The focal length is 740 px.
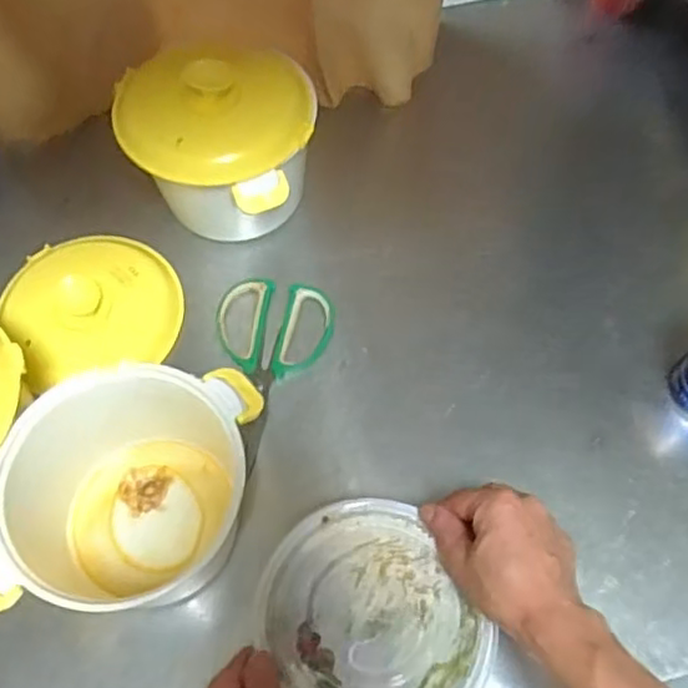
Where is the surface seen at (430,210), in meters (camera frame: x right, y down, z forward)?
(0.107, -0.166, 0.913)

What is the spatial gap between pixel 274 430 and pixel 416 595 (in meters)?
0.193

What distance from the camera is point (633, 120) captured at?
86.1 centimetres

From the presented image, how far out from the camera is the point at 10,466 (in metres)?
0.513

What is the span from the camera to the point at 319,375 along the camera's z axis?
26.51 inches

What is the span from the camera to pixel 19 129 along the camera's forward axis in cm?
79.0

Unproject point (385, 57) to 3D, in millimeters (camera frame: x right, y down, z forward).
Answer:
(44, -301, 775)

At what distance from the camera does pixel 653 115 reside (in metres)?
0.851

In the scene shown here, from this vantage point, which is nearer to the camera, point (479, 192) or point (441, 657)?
point (441, 657)

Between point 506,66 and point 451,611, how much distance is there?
682 mm

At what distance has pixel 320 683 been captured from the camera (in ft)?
1.637

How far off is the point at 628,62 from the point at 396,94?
0.293 meters

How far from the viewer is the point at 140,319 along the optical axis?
0.685m

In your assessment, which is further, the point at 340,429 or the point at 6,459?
the point at 340,429

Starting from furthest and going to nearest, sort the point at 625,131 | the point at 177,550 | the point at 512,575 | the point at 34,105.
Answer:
the point at 625,131 > the point at 34,105 > the point at 177,550 > the point at 512,575

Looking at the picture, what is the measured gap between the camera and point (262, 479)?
0.626 meters

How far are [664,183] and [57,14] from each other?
66.8 centimetres

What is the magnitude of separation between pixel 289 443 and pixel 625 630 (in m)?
0.306

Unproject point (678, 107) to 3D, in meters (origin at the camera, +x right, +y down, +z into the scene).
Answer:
(0.380, -0.268, 0.838)

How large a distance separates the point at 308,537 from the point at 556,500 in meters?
0.213

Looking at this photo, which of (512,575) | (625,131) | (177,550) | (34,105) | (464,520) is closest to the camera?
(512,575)

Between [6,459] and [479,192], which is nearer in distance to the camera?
[6,459]

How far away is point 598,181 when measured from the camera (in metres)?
0.869
